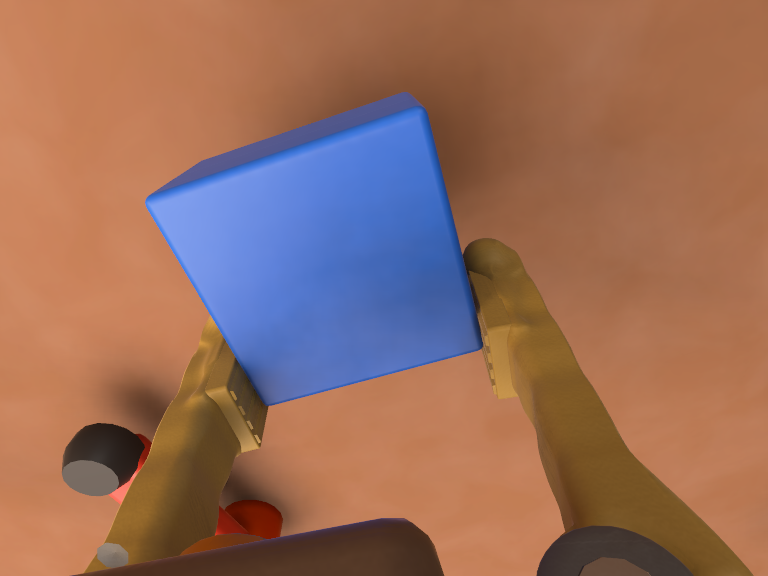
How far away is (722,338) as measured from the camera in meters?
0.211

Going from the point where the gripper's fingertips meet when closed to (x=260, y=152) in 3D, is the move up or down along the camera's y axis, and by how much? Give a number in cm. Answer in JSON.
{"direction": "up", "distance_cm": 3.6}

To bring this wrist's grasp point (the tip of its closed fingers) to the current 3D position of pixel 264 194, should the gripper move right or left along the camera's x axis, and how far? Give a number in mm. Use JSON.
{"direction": "left", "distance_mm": 18}

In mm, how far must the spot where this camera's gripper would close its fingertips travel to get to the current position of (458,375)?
97

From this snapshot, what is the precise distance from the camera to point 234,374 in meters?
0.107

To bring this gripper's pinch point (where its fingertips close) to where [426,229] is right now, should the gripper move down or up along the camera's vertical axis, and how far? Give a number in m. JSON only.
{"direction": "up", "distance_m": 0.020}

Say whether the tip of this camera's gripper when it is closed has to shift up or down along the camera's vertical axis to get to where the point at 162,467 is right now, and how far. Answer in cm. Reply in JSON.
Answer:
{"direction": "down", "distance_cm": 2.8}

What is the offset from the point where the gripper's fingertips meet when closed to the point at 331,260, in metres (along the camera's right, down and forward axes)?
(-0.006, -0.013, -0.040)

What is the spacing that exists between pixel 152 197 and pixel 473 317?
0.074 meters

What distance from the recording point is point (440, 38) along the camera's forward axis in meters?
0.146

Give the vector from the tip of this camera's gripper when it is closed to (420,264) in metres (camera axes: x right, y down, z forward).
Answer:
(0.014, -0.013, -0.039)

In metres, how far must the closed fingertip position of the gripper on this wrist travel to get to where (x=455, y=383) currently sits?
0.100

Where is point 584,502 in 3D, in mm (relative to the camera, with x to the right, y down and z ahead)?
(28, 30, 61)

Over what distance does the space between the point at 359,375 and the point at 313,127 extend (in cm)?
6.1

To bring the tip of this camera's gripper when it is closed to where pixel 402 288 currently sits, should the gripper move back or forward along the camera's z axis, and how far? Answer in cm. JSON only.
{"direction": "back", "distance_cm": 3.6}

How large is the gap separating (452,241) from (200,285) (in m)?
0.056

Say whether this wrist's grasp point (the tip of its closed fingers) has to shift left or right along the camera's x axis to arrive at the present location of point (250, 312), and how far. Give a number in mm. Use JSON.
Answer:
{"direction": "left", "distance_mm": 25}

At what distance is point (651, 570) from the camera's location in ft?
0.162

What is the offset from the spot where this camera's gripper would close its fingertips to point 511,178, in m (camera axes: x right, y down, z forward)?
(0.055, -0.050, 0.034)

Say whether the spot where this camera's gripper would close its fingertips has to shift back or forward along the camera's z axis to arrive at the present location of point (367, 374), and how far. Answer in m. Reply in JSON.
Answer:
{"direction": "back", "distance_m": 0.025}
